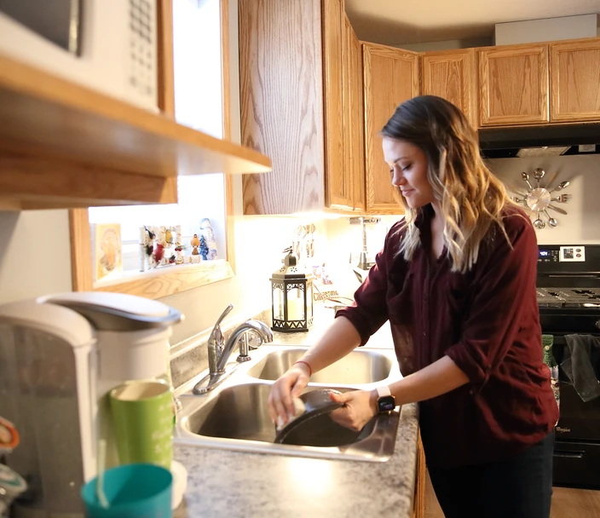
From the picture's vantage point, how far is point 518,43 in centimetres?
294

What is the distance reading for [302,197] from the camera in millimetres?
1863

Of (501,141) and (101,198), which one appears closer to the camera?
(101,198)

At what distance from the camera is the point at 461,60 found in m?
2.95

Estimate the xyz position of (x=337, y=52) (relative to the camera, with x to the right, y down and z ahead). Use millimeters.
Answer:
(162, -883, 2105)

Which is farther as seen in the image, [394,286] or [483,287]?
[394,286]

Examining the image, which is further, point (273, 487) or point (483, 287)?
point (483, 287)

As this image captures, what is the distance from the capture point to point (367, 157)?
2789 millimetres

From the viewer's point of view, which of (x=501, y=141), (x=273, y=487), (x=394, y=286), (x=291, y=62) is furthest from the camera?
(x=501, y=141)

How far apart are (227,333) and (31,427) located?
106 cm

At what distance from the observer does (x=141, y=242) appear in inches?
52.9

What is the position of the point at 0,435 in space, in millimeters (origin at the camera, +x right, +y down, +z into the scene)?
(-376, 222, 620)

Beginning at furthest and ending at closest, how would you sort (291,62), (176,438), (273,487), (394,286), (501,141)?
1. (501,141)
2. (291,62)
3. (394,286)
4. (176,438)
5. (273,487)

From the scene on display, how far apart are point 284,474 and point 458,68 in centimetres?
276

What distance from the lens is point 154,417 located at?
0.66 metres

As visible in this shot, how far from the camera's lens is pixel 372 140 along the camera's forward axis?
2807mm

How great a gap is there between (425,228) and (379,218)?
7.05 feet

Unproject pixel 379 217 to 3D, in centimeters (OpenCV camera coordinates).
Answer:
(55, -29, 343)

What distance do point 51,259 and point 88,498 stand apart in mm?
489

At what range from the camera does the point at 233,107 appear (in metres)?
1.81

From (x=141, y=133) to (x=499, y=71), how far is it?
296 cm

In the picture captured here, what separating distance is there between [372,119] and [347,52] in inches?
21.0

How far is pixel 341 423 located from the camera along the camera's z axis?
1.06 metres
